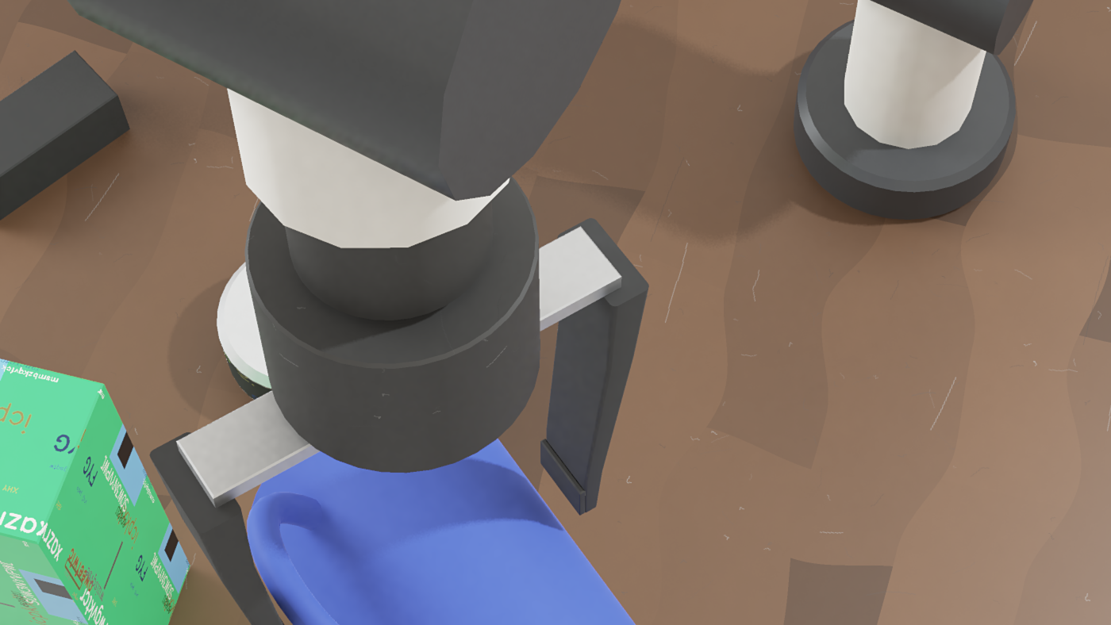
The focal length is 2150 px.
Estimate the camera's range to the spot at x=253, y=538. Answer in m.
approx. 0.643 meters
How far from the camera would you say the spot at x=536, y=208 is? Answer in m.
approx. 1.103 meters
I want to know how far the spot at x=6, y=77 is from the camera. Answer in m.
approx. 1.149 meters
